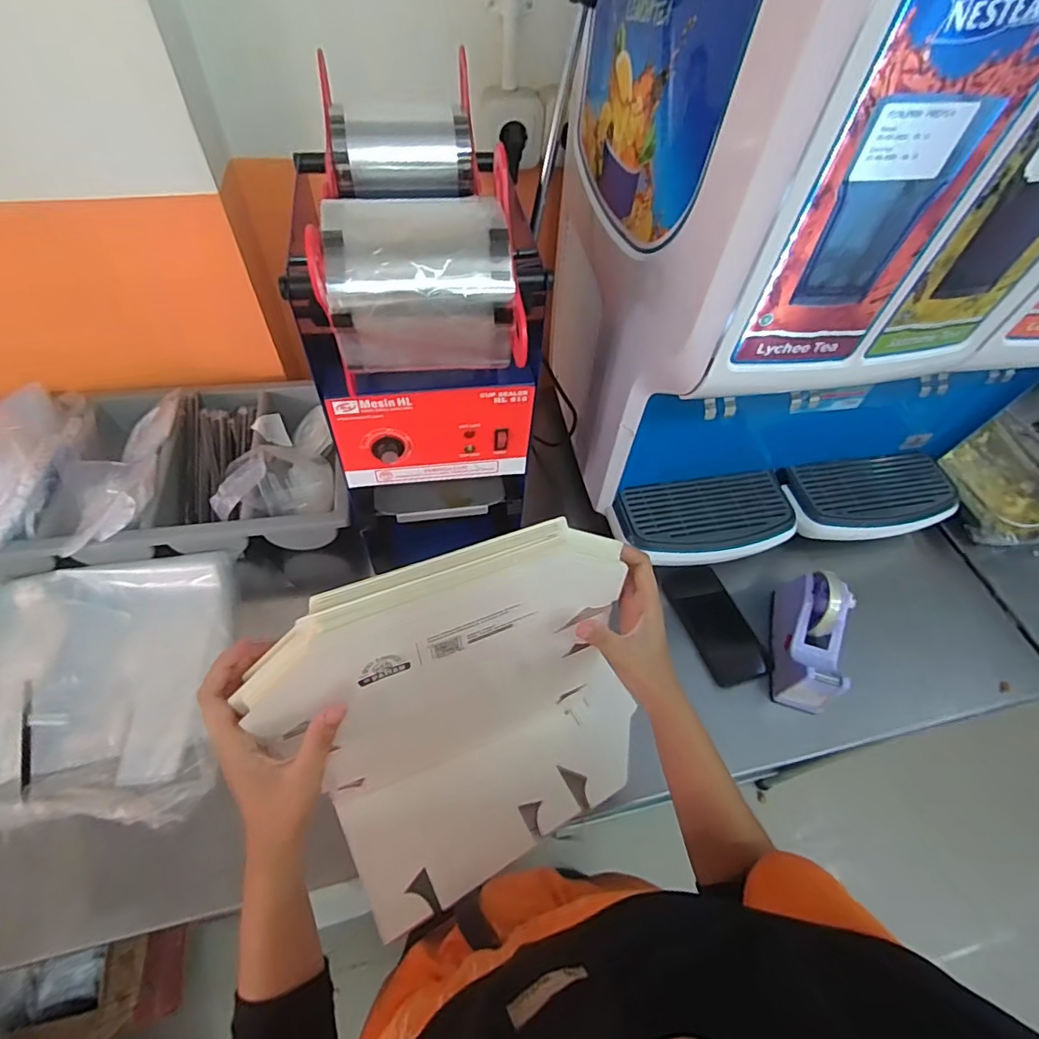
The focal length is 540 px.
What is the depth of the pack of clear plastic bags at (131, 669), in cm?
64.3
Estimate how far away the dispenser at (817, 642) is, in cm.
68.5
